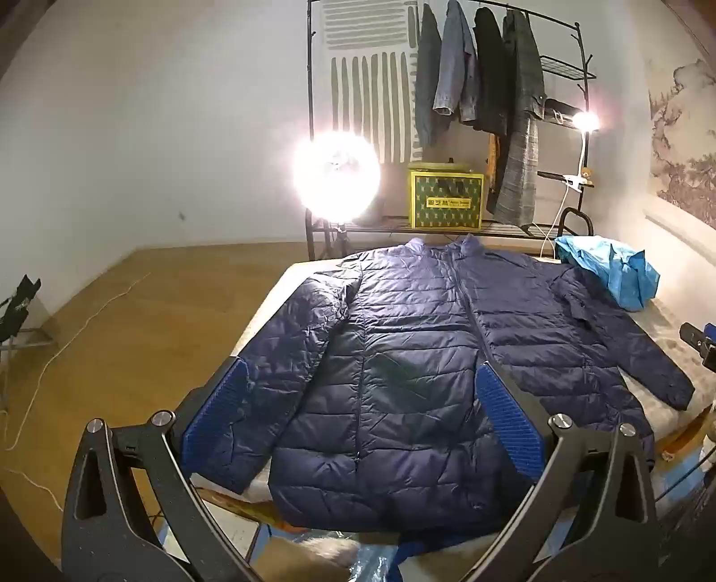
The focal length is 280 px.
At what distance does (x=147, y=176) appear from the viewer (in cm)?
149.6

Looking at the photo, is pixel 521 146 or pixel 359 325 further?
pixel 521 146

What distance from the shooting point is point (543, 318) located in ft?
1.54

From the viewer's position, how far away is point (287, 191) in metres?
1.53

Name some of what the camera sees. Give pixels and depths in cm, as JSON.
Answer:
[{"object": "navy quilted puffer jacket", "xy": [403, 358], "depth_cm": 41.7}]

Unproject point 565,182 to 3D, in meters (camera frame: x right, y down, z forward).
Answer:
(1.002, -0.506, 0.998)

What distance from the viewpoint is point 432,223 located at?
1193mm

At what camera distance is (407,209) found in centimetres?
125.2

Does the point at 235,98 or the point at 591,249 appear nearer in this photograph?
the point at 591,249

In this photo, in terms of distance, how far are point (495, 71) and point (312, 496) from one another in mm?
1298

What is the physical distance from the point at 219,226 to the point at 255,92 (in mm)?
913

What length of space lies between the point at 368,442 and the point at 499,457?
0.16 meters

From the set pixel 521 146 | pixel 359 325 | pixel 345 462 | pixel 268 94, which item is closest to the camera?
pixel 345 462

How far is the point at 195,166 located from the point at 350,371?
5.707 ft

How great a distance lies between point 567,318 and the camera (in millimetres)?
461

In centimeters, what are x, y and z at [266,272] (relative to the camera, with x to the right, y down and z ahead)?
(-50.8, -8.7, 149.8)

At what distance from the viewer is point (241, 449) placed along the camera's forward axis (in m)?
0.31

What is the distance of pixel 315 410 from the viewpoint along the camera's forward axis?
0.36 m
